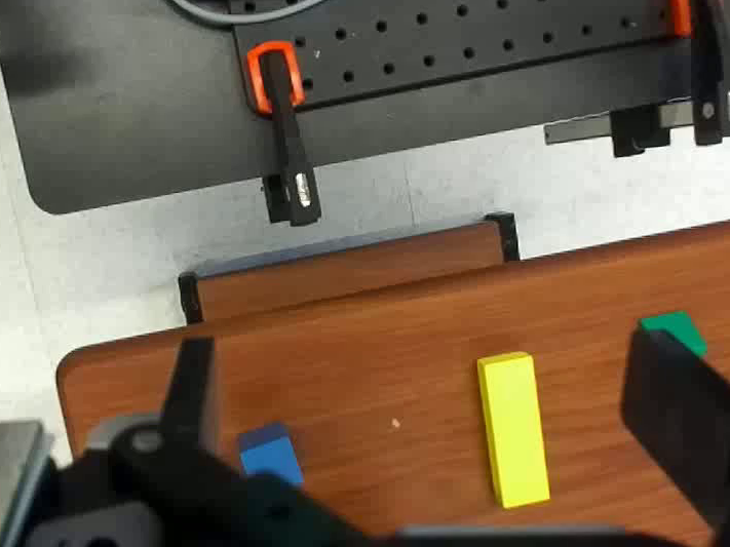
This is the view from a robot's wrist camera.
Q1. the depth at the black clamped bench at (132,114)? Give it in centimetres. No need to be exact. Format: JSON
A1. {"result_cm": 45}

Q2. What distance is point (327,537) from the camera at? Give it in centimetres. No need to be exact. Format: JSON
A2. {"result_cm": 9}

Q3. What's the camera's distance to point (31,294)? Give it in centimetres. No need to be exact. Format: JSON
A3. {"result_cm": 114}

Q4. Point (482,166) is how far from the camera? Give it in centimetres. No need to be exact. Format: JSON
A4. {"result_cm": 124}

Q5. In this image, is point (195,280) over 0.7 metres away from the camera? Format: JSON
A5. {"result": true}

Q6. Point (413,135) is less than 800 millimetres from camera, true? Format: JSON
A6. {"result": true}

